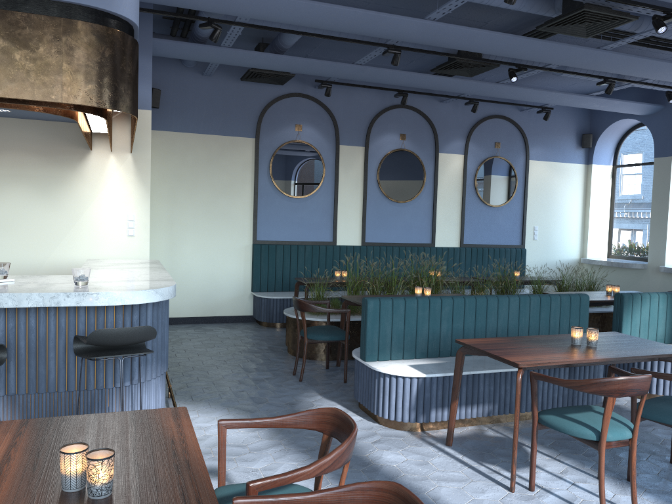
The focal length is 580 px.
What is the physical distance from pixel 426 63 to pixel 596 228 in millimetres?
4566

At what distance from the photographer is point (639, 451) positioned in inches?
161

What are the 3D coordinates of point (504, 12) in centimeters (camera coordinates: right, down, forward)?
(186, -265, 643)

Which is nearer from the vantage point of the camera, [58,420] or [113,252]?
[58,420]

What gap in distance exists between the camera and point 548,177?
10241 millimetres

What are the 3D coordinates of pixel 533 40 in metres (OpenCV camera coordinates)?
(2.03, -2.17, 5.97)

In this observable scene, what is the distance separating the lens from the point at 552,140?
10212 mm

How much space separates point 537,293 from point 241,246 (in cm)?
417

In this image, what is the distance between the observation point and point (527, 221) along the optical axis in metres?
10.2

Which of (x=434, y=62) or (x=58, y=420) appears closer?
(x=58, y=420)

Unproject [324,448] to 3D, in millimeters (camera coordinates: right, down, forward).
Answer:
(-47, 804, 2380)

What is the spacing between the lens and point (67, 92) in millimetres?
3490

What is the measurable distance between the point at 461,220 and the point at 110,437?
8194 millimetres

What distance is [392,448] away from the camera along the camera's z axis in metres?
3.99

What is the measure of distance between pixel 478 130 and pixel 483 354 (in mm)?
6495

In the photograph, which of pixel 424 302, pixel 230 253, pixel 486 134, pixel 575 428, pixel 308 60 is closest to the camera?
pixel 575 428

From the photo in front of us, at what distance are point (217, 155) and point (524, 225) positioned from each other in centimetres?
535

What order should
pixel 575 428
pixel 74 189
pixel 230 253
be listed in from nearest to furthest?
pixel 575 428 → pixel 74 189 → pixel 230 253

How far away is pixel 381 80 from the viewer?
7607 mm

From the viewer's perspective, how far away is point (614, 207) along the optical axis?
10566 millimetres

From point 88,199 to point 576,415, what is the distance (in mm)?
5182

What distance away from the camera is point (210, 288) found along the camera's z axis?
27.3 feet

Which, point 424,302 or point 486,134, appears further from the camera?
point 486,134
